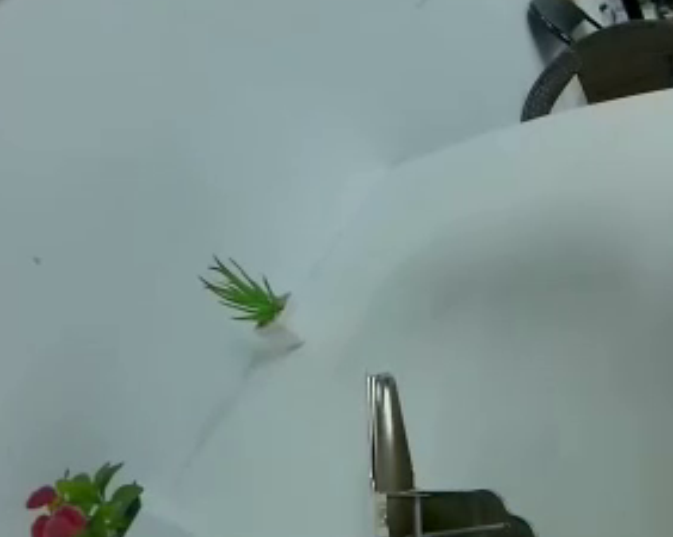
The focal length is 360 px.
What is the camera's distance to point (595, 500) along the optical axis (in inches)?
4.81

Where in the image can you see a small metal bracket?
[468,533]

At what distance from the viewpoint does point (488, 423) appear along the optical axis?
194 millimetres

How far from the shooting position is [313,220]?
0.58m

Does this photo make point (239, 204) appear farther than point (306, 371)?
Yes

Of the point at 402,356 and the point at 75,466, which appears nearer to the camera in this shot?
the point at 402,356

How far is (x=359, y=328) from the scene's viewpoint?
14.34 inches

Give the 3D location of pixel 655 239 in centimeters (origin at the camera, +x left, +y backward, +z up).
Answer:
(-22.0, -20.8, 3.5)

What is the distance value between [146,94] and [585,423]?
0.57 meters

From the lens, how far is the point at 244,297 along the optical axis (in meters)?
0.42

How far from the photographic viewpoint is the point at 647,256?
7.97 inches

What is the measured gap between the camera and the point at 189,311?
17.71 inches

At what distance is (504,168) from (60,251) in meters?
0.51

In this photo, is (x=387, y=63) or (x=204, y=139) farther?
(x=387, y=63)

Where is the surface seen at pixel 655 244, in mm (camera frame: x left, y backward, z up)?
(-217, -205, 31)

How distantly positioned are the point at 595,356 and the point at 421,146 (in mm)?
637

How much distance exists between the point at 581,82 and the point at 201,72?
1.04 metres

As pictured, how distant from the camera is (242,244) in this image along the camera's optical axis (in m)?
0.50
